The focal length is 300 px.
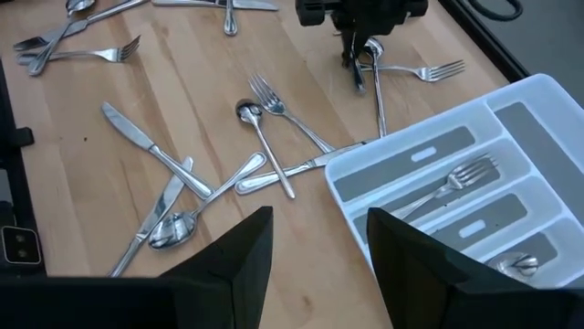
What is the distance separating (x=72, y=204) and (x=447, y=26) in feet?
2.133

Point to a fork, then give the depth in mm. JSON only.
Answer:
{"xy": [424, 70], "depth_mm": 482}

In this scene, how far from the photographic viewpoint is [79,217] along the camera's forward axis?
36.3 centimetres

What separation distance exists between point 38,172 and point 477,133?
605 mm

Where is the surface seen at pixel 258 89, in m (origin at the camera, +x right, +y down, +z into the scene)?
(-0.052, -0.116, 0.450)

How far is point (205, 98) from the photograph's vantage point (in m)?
0.440

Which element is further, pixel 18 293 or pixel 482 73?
pixel 482 73

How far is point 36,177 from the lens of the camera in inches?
14.92

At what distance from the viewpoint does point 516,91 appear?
1.489 ft

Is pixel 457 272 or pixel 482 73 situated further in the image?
pixel 482 73

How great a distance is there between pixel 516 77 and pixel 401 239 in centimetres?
55.0

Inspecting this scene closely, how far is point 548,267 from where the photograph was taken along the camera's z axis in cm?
34.8

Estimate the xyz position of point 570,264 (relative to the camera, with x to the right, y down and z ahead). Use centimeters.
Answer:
(32.9, 11.7, 34.7)

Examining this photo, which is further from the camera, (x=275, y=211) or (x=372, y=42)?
(x=372, y=42)

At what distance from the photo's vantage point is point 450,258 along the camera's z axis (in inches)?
2.67

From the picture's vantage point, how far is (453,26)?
0.528 m

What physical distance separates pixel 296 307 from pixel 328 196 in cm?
14.1

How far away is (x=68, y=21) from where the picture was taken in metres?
0.475
